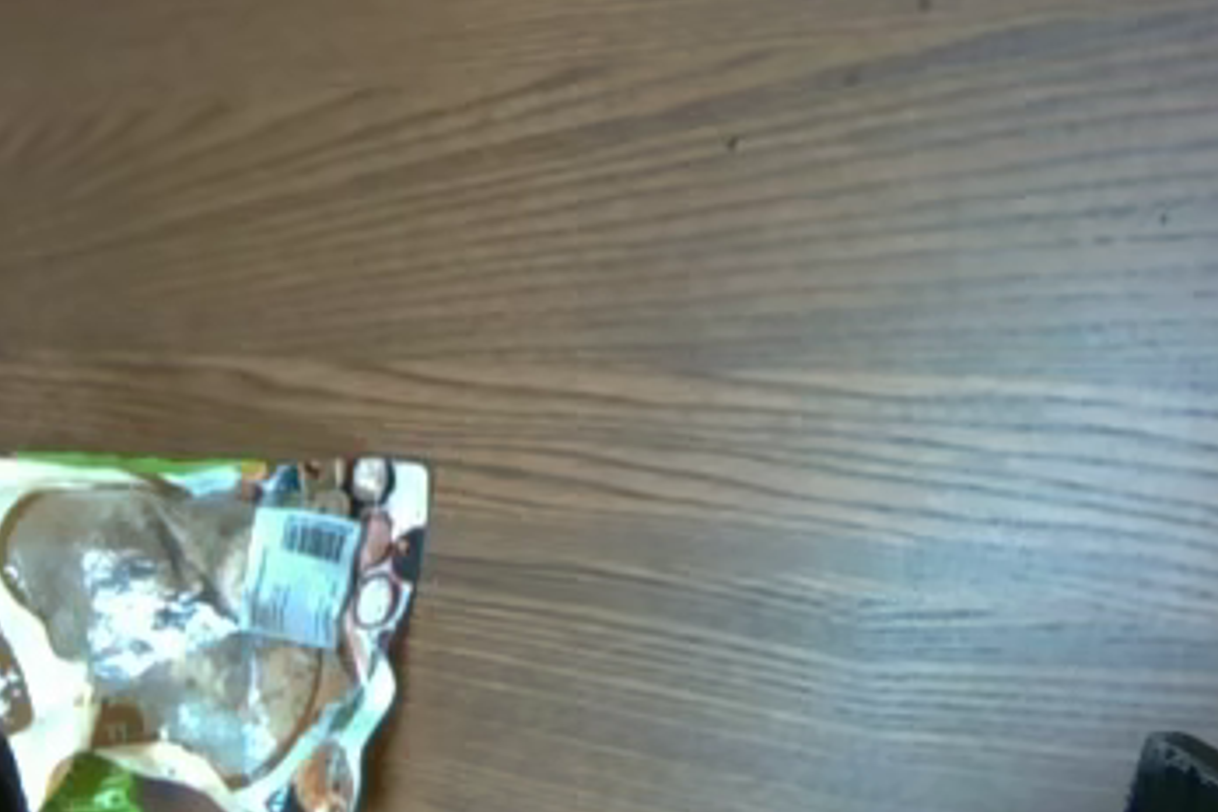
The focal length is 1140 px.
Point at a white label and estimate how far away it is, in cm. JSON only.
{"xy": [302, 540], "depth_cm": 44.4}
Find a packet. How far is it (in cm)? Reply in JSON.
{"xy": [138, 610], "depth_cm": 44.2}
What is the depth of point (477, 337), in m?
0.44
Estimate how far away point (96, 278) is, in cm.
53.4
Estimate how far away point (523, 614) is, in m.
0.41
